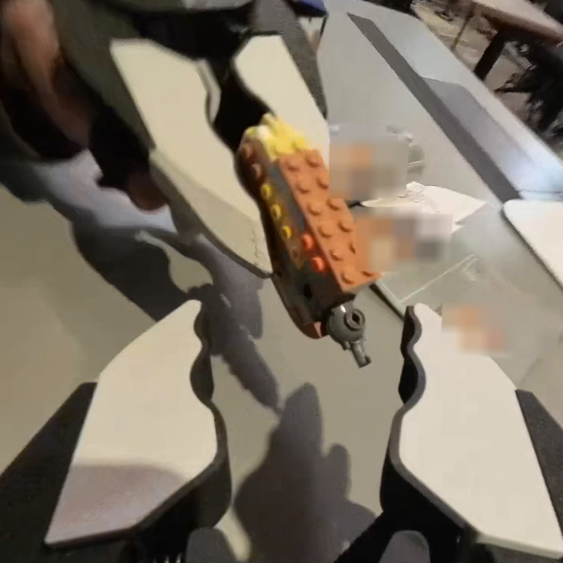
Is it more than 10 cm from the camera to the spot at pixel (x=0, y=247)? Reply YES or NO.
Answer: YES
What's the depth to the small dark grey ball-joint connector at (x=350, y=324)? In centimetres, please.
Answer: 12.7 cm
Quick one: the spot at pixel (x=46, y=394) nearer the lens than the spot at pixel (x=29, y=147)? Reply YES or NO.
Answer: YES
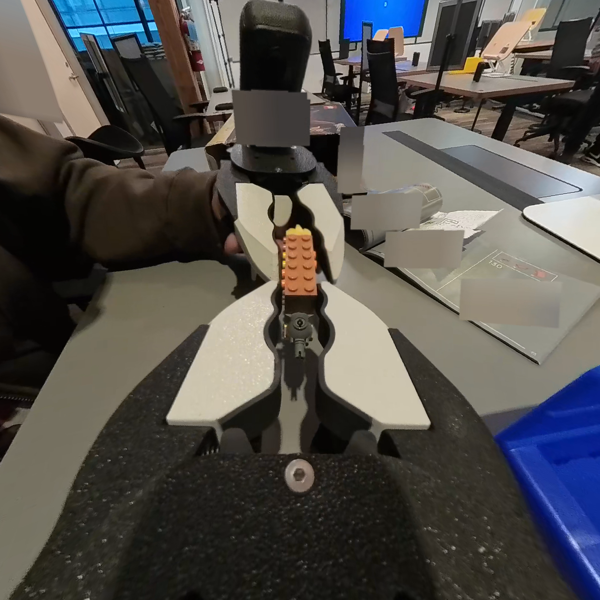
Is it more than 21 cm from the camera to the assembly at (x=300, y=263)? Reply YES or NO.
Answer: NO
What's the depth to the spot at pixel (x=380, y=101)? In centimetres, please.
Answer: 209.5 cm
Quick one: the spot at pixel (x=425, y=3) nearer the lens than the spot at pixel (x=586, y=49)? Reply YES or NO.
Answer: NO
